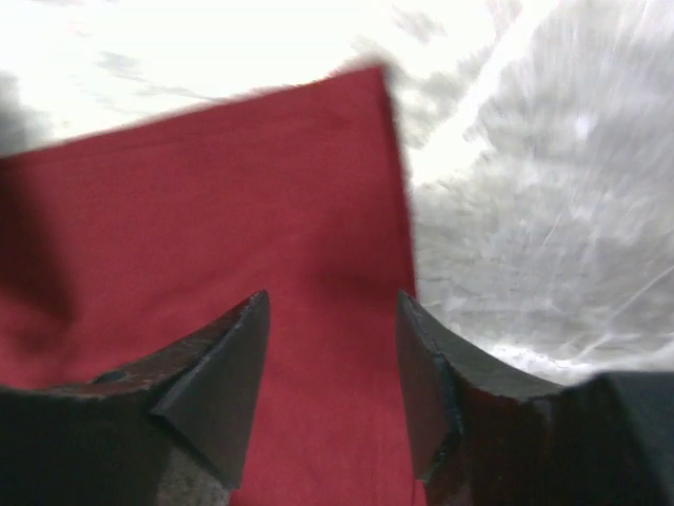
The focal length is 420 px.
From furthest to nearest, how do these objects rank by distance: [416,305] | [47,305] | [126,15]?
1. [47,305]
2. [126,15]
3. [416,305]

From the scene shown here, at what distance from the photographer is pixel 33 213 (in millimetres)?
186

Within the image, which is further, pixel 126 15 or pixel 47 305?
pixel 47 305

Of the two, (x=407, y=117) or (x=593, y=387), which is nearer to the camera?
(x=593, y=387)

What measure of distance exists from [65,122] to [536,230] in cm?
19.6

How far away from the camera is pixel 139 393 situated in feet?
0.199

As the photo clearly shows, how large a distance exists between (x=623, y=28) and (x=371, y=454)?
19.9 centimetres

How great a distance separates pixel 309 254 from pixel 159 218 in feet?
0.218

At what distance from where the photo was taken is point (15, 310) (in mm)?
209

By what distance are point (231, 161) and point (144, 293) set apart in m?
0.079

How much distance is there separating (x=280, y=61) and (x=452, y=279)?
105 mm

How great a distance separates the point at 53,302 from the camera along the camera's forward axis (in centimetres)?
20.4

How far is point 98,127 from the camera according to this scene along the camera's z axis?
0.171 meters

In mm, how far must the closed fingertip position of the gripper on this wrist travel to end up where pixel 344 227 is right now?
33

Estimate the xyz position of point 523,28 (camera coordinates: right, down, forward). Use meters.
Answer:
(0.058, -0.072, 0.133)

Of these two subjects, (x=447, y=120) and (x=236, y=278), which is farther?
(x=236, y=278)

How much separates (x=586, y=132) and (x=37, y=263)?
0.787 feet

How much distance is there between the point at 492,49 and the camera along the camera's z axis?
136mm

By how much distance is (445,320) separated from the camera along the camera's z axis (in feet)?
0.568

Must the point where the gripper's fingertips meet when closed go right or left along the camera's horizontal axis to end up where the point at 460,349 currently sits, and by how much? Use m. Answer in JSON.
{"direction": "right", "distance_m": 0.031}

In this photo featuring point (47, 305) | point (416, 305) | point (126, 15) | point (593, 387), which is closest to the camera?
point (593, 387)

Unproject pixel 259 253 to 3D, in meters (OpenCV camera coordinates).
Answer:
(-0.036, 0.001, 0.174)

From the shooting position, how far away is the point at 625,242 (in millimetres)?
150

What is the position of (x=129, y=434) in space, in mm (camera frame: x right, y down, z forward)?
(-30, 25, 56)

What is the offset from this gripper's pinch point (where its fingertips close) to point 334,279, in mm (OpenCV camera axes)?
(1, -6, 26)

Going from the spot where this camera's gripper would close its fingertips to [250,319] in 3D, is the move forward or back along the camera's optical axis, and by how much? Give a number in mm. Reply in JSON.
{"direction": "back", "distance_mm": 27}

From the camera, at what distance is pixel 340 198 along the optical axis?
0.531 feet
